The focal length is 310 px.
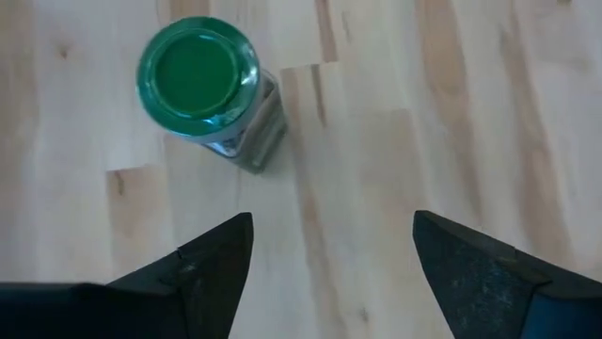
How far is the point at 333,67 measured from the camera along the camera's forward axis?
21.6cm

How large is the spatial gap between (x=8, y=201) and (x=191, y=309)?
23.1 cm

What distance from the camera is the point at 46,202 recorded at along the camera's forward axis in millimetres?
207

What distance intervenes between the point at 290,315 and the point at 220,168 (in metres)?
0.109

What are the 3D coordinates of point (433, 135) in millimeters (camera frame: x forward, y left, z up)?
(211, -90, 26)

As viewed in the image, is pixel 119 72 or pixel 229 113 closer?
pixel 229 113

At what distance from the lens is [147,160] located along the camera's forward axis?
21.0 cm

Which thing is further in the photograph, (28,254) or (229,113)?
(28,254)

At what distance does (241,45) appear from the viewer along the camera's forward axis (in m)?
0.106

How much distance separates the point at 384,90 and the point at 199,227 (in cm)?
15.8

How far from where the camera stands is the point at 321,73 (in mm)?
216

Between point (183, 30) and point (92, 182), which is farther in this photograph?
point (92, 182)

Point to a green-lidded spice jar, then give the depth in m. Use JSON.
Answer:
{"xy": [198, 75], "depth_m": 0.104}

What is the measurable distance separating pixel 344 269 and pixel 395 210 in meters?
0.052

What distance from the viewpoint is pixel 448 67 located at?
0.215 meters

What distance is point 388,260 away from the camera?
0.665 ft

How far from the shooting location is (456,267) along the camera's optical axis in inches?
3.14

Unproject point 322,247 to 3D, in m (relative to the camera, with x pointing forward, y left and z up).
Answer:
(0.204, -0.013, -0.050)
